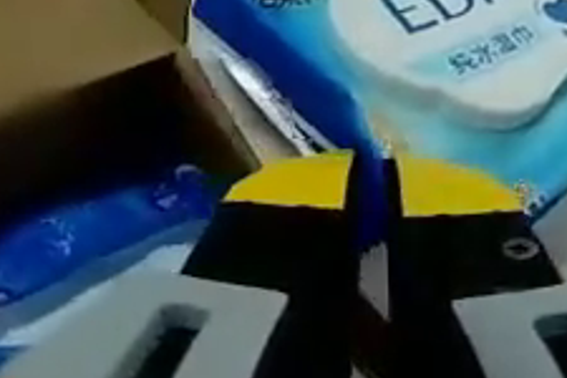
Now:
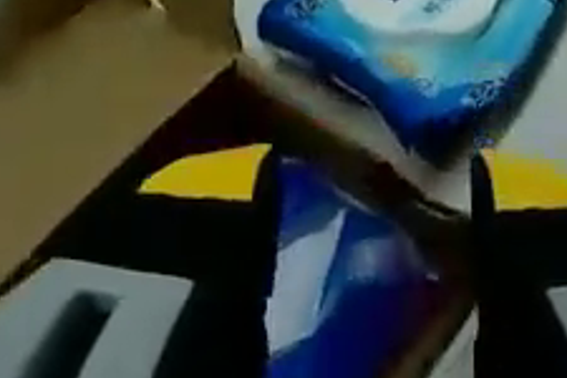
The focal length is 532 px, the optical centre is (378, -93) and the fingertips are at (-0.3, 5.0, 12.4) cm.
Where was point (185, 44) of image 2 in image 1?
[139, 25]
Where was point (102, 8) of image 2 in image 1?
out of view
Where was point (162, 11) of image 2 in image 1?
out of view
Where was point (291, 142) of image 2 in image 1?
[203, 149]
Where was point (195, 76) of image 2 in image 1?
[130, 54]
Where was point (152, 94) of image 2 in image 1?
[84, 56]
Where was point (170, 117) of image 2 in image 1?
[94, 80]
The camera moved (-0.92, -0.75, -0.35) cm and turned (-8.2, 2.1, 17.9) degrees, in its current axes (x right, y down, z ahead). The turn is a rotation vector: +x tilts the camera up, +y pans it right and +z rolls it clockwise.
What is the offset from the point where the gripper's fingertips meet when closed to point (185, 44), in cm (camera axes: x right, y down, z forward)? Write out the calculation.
Match in image 1: (139, 25)
Lens distortion: too large to triangulate
Estimated depth ~ 19.0 cm
Right of the camera ~ -7.4 cm
Down from the camera ~ 5.2 cm
Offset = (right, down, depth) - fingertips = (-7.4, 5.2, 19.0) - (-0.3, 5.0, 12.4) = (-7.1, 0.2, 6.6) cm
If I closed now, would that point be between the fingertips? no
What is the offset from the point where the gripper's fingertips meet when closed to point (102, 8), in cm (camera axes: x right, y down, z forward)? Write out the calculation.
Match in image 1: out of view, so can't triangulate
Estimated depth ~ 25.2 cm
Right of the camera ~ -14.7 cm
Down from the camera ~ 5.4 cm
Offset = (right, down, depth) - fingertips = (-14.7, 5.4, 25.2) - (-0.3, 5.0, 12.4) = (-14.4, 0.4, 12.8) cm
If I closed now, would that point be between the fingertips? no
